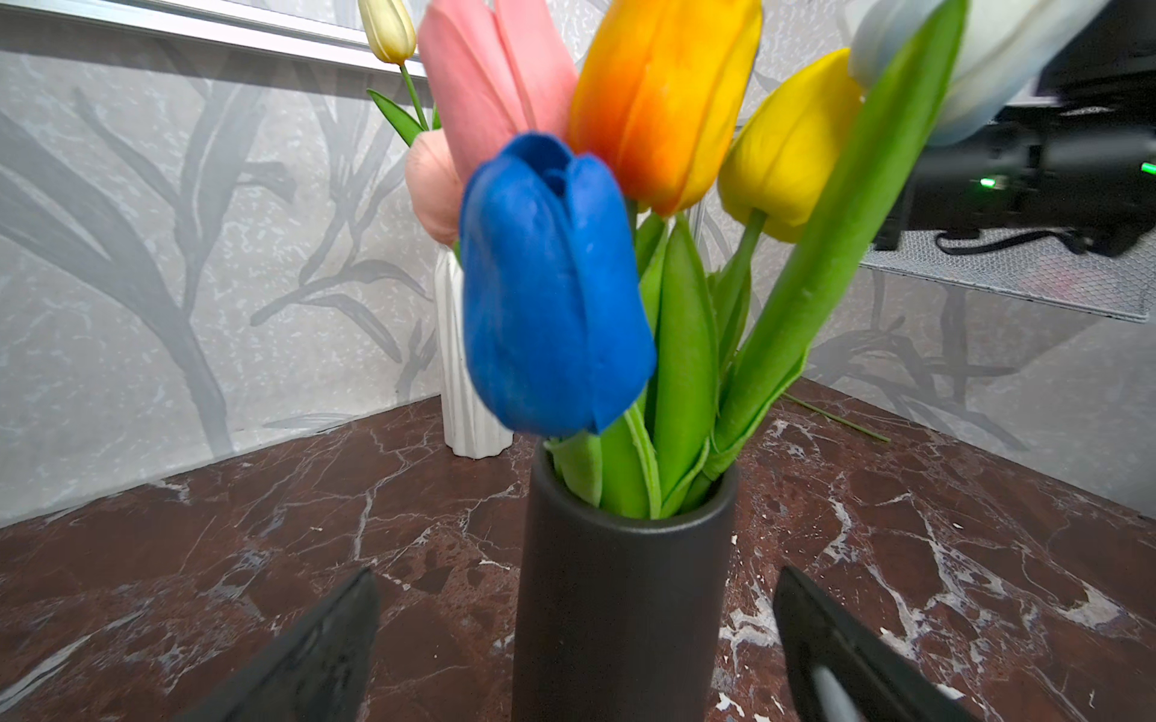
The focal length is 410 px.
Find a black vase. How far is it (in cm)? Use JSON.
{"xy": [620, 592], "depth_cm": 11.8}
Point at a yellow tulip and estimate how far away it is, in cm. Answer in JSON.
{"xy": [792, 139], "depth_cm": 10.6}
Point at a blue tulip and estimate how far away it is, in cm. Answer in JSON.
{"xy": [560, 344], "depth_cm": 5.6}
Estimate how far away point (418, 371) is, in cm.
60.4
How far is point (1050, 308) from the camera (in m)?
0.51
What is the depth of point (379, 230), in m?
0.51
